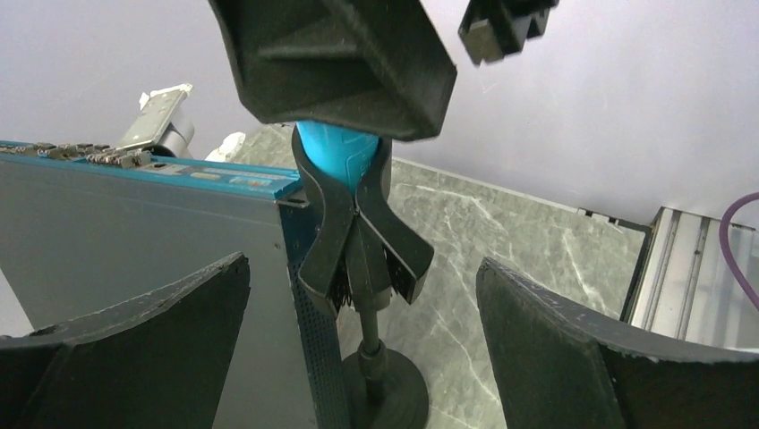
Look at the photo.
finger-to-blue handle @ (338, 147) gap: 2 inches
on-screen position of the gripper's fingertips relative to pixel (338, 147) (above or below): below
